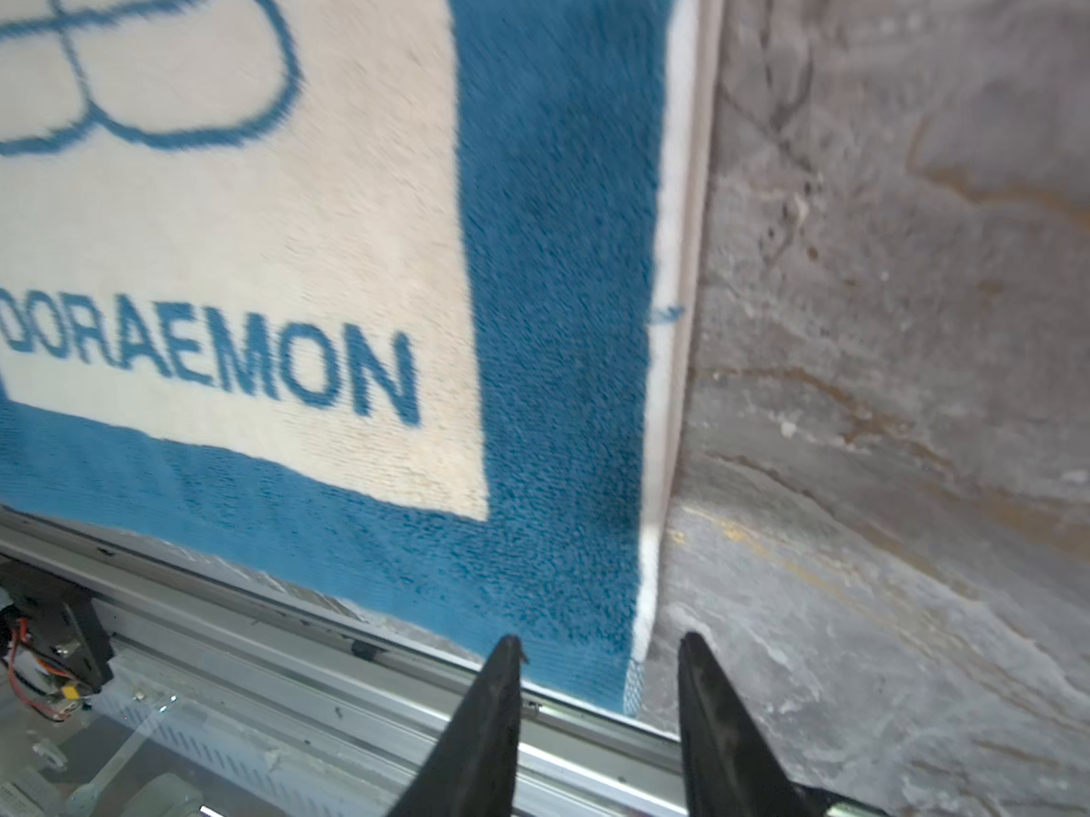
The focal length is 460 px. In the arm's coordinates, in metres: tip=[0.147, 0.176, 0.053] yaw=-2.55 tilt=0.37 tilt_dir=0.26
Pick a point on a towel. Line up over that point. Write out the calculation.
Towel: pixel (335, 221)
Spot straight below the gripper: (640, 548)
Gap right in the image: about -0.077 m
Gap up in the image: about 0.079 m
Image right, in the arm's axes = (cos(yaw), sin(yaw)) = (cos(-2.55), sin(-2.55)) = (-0.830, -0.558)
Image up, in the arm's axes = (-sin(yaw), cos(yaw)) = (0.558, -0.830)
Move = gap right * image right + gap up * image up = -0.077 * (-0.830, -0.558) + 0.079 * (0.558, -0.830) = (0.108, -0.023) m
Goal = tip + move = (0.147, 0.176) + (0.108, -0.023) = (0.255, 0.153) m
Distance to move = sqrt(0.108^2 + (-0.023)^2) = 0.110 m
Lined up before moving (within 0.02 m)? 0.110 >= 0.02, so no
